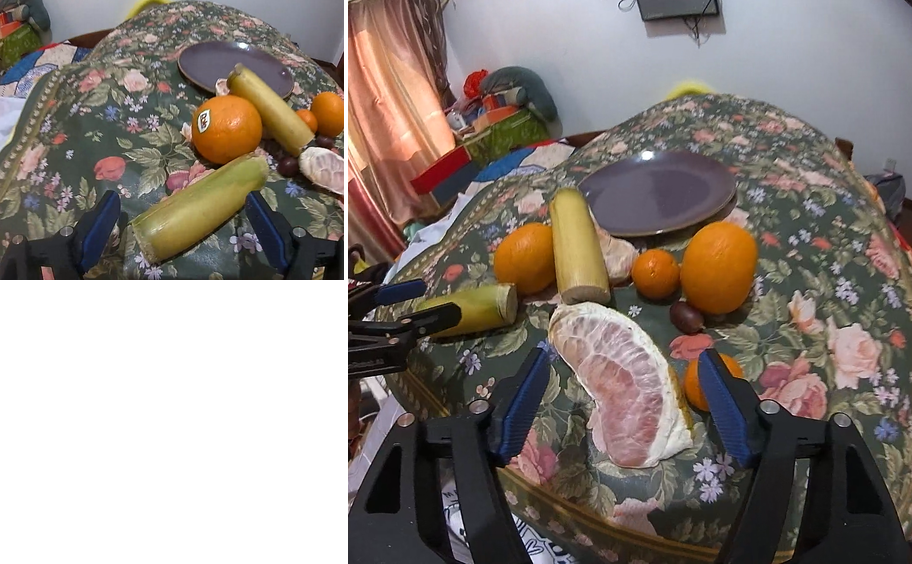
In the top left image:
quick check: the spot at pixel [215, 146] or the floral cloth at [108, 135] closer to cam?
The spot at pixel [215, 146].
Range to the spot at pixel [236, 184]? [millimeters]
126 mm.
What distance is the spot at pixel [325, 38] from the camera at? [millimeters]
1337 mm.
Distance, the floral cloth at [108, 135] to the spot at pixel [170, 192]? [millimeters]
86 mm.
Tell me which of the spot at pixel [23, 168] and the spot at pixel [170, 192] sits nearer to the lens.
The spot at pixel [170, 192].
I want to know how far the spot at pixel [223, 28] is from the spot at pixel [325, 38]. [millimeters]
1941 mm.
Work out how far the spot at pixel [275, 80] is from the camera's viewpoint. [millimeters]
268 mm.
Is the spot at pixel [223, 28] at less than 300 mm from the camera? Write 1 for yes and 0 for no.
0
